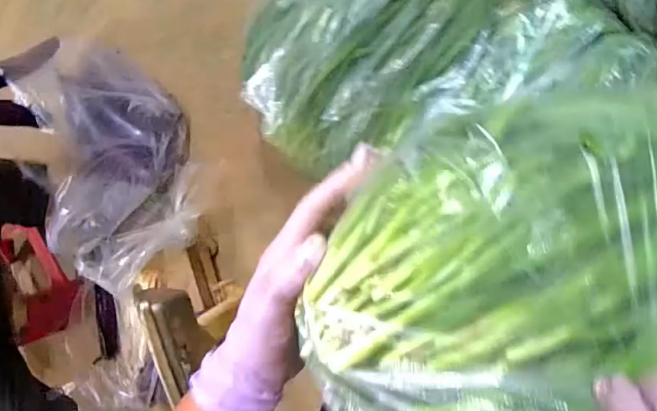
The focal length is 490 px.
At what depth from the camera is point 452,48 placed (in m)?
0.622

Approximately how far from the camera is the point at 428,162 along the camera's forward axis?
0.219 metres

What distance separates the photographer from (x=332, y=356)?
228mm

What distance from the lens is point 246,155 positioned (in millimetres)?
1015

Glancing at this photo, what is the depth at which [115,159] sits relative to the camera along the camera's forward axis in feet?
2.795

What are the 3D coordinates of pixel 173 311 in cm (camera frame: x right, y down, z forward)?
(-21.9, 14.3, 65.2)

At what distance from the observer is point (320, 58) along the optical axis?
63.7cm

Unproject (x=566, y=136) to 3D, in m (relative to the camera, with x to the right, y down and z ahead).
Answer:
(0.132, -0.041, 0.251)

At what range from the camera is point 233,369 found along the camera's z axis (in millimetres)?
285

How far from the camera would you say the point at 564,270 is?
0.751 feet

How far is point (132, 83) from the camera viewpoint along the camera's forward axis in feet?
3.081
